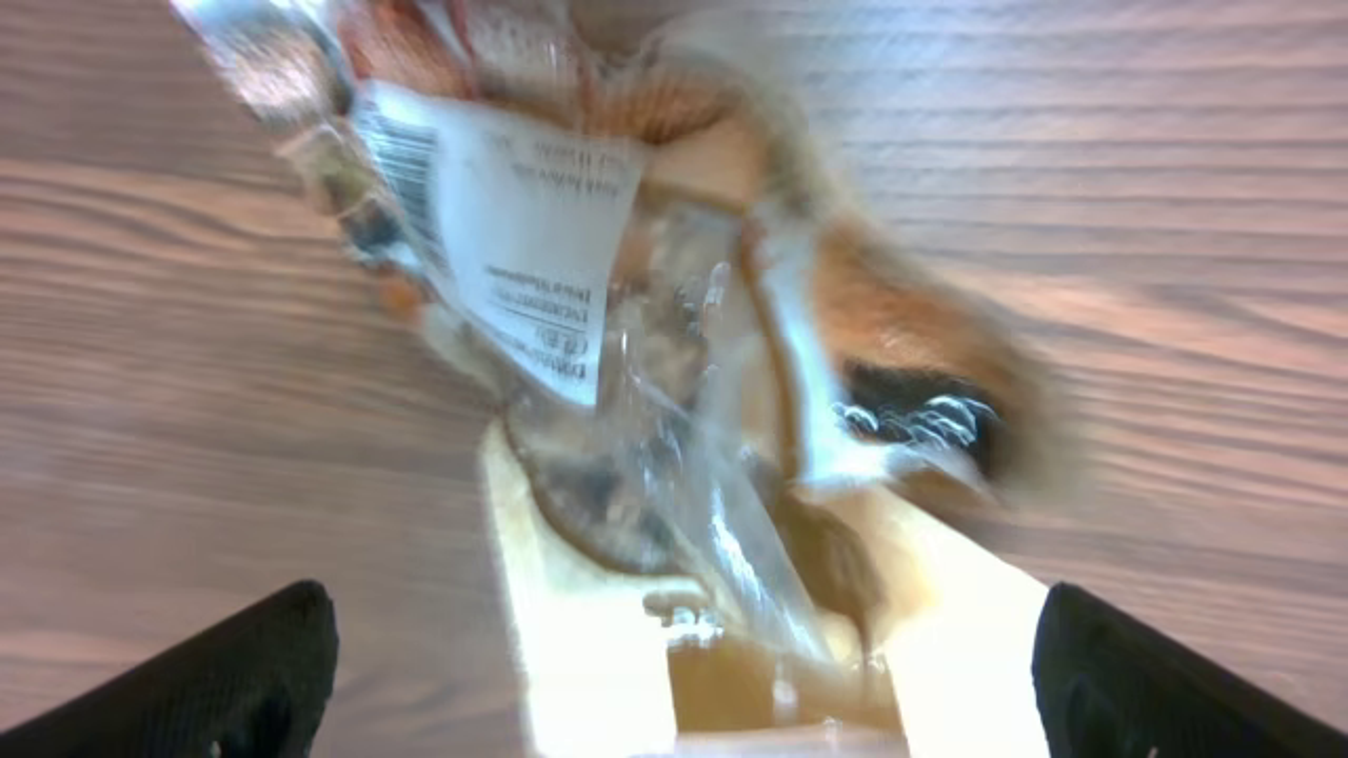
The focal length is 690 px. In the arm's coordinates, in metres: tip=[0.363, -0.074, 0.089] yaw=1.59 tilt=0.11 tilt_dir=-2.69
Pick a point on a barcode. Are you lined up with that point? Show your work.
Barcode: pixel (401, 144)
Where the gripper would land: (689, 383)
Gap right in the picture ≈ -0.069 m
Gap up in the picture ≈ 0.061 m
Picture right, in the arm's axes = (cos(yaw), sin(yaw)) = (cos(1.59), sin(1.59)) = (-0.019, 1.000)
Picture up, in the arm's axes = (-sin(yaw), cos(yaw)) = (-1.000, -0.019)
Move = gap right × picture right + gap up × picture up = -0.069 × (-0.019, 1.000) + 0.061 × (-1.000, -0.019) = (-0.060, -0.070) m
Goal = tip + move = (0.363, -0.074) + (-0.060, -0.070) = (0.303, -0.144) m
Distance to move = √((-0.060)² + (-0.070)²) = 0.092 m
Lined up (within 0.02 m)? 0.092 ≥ 0.02, so no
